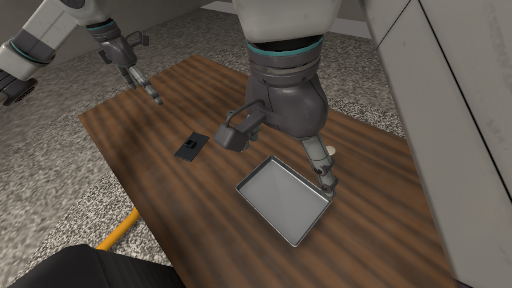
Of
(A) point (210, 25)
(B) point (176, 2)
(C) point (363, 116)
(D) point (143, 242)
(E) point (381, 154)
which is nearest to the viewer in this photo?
(E) point (381, 154)

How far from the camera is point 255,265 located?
42.1 centimetres

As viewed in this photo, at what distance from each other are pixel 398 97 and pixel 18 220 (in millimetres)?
2593

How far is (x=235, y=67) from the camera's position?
2.709m

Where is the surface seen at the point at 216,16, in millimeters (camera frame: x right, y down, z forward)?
(-944, -3046, 4330)

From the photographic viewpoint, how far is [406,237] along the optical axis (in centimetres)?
42.2

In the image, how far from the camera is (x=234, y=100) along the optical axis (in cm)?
82.1

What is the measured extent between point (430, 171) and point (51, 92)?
4.408 m

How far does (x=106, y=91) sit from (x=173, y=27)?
2438mm

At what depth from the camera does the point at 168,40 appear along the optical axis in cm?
370.4

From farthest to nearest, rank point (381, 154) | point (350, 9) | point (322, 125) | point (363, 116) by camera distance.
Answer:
point (350, 9) > point (363, 116) > point (381, 154) > point (322, 125)

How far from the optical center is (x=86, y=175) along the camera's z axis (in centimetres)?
173.8

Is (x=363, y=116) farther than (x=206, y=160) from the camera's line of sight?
Yes

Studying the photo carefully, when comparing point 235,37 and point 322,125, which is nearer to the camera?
point 322,125

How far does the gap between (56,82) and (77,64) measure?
2.000 ft

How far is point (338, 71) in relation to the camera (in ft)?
7.694

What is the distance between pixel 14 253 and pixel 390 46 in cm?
241.1

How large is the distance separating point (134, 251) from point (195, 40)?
360.3 cm

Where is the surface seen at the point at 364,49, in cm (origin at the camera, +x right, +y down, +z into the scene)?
(156.5, -136.3, 261.5)

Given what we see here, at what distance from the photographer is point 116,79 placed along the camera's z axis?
2.896m

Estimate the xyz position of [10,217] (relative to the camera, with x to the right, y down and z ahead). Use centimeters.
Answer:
(-209.2, 62.6, 154.5)

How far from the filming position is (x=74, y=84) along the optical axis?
9.684ft
